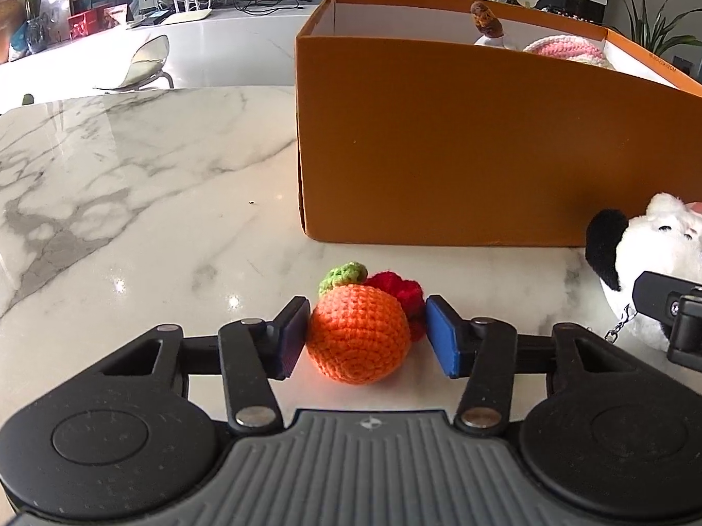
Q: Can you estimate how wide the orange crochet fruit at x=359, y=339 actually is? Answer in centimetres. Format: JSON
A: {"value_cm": 3.8}
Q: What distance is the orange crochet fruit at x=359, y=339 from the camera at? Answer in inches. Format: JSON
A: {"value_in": 4.9}
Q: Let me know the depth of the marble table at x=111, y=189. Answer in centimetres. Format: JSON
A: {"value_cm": 25.3}
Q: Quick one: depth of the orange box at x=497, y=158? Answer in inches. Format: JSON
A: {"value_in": 7.3}
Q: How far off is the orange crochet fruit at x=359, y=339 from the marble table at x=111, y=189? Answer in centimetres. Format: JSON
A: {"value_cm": 24.5}
